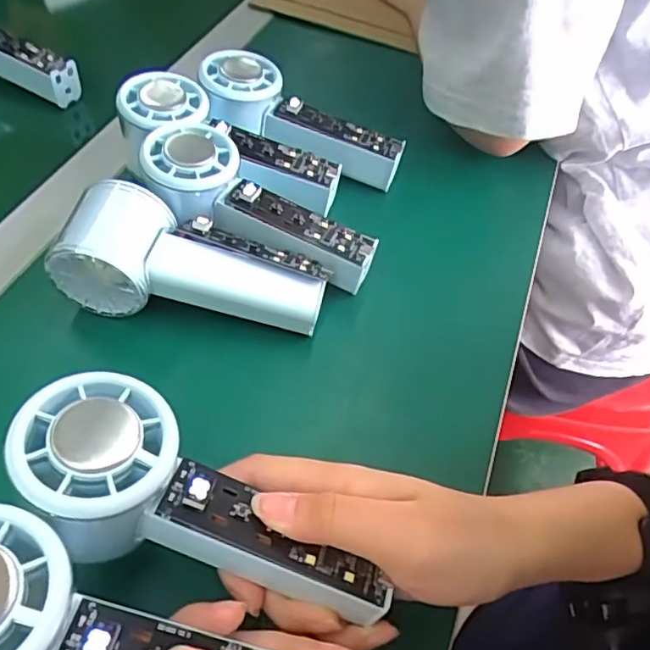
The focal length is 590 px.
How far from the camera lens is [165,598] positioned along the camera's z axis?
274mm

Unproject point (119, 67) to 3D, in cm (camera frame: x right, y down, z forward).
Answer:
(-33.2, -41.5, 93.9)

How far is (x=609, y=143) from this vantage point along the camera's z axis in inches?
16.86

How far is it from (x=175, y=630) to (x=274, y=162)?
0.921 feet

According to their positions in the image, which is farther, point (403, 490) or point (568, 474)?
point (568, 474)

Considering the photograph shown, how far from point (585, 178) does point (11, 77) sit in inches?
18.44

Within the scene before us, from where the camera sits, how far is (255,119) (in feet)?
1.336

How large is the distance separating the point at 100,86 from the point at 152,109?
69.9 centimetres

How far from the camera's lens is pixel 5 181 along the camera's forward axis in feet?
1.704

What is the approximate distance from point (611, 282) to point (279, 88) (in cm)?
29.9

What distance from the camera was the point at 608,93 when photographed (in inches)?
17.04

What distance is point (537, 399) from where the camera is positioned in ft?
1.948

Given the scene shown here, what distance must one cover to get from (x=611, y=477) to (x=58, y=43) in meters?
0.966

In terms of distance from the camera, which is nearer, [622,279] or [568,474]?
[622,279]

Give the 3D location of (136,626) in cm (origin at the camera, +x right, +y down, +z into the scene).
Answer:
(-6.3, 10.1, 19.8)

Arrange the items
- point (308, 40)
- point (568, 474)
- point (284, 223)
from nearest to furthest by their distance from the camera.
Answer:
point (284, 223) → point (308, 40) → point (568, 474)

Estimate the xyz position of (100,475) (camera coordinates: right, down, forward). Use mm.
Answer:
(-79, 53, 207)

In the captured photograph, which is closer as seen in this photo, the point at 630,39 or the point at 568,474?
the point at 630,39

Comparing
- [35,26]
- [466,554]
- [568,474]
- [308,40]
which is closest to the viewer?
[466,554]

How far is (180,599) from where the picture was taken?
0.274m

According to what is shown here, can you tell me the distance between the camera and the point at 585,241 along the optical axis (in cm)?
47.2

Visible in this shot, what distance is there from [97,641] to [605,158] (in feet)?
1.464

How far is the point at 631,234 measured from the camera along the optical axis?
0.466 metres
